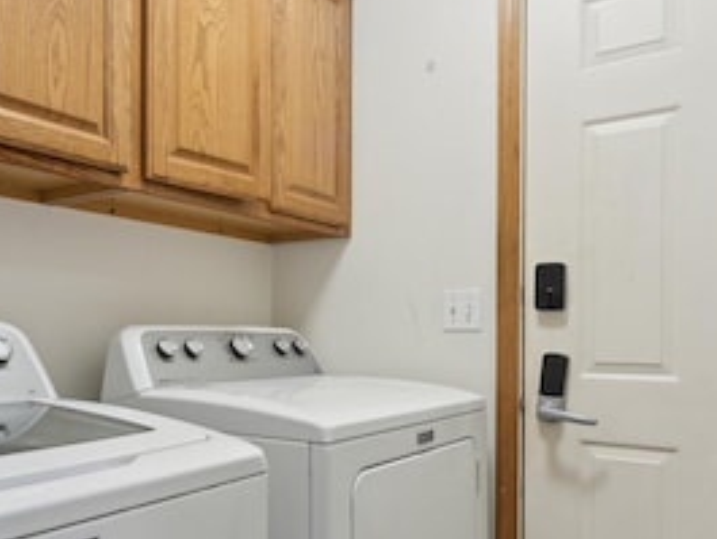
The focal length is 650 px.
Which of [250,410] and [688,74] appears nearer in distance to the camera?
[250,410]

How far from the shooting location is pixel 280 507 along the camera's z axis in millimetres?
1188

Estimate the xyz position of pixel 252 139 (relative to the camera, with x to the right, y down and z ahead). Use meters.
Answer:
(-0.30, -0.34, 1.78)

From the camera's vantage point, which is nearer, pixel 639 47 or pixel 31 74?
pixel 31 74

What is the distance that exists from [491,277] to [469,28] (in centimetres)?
74

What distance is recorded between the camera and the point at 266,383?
1747 millimetres

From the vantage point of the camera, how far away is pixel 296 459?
1184 mm

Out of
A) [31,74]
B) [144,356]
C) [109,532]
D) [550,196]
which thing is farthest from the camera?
[550,196]

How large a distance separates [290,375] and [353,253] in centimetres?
46

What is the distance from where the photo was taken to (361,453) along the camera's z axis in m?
1.26

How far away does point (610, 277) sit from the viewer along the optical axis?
179cm

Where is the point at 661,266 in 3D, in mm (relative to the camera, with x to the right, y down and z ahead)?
(743, 3, 1732)

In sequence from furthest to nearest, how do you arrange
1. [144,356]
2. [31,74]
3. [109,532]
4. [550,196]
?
[550,196] > [144,356] > [31,74] > [109,532]

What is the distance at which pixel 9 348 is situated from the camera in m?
1.28

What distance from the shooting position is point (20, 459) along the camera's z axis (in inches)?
30.4

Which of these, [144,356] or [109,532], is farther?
[144,356]

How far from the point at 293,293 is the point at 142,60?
1.04m

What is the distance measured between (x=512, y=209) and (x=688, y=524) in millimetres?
910

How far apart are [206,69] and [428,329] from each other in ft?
3.23

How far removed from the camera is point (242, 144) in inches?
68.4

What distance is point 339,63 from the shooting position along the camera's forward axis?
86.4 inches

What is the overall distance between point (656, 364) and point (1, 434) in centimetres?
150

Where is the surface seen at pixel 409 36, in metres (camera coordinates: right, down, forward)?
(0.14, -0.72, 2.15)
